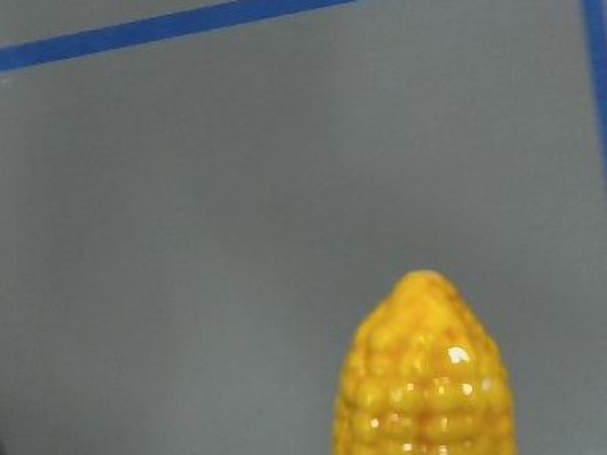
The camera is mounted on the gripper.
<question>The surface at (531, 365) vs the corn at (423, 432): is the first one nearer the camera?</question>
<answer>No</answer>
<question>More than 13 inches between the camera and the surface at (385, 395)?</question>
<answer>No</answer>
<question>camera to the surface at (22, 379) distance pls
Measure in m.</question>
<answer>Looks like 0.370 meters.</answer>
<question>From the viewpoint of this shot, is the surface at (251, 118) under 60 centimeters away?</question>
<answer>Yes</answer>
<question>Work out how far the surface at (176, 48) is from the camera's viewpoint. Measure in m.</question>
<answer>About 0.324 meters from the camera.</answer>
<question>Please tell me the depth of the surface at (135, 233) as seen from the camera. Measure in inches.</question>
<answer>It's roughly 13.6 inches from the lens.</answer>
